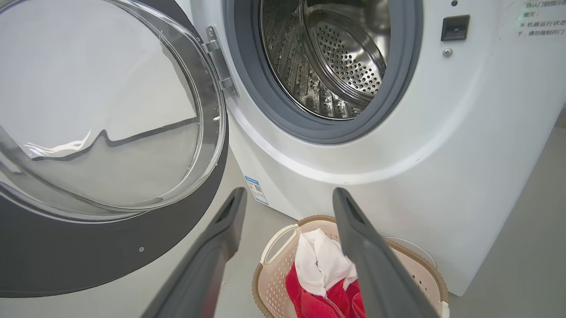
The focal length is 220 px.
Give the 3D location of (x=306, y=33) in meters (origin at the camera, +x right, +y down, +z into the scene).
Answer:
(0.070, -0.373, 0.638)

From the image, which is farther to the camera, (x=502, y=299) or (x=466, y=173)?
(x=502, y=299)

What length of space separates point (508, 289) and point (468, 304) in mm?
89

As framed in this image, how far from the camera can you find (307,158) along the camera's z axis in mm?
482

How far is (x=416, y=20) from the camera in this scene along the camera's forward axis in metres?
0.228

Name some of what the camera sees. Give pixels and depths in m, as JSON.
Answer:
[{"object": "blue label", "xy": [254, 189], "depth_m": 0.738}]

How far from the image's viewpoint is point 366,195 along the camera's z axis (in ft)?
1.313

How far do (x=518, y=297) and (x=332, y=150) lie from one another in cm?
45.5

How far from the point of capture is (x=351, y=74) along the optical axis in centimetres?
67.2

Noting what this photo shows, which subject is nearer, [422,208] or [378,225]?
[422,208]

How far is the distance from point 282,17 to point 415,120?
1.531ft

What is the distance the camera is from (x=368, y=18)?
57.5 centimetres

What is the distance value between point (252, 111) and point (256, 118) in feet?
0.063

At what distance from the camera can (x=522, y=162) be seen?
22.1 centimetres

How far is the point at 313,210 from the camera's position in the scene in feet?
1.862

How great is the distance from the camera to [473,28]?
0.660 feet

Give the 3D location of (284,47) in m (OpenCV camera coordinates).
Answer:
(0.003, -0.308, 0.593)

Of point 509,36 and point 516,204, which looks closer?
point 509,36
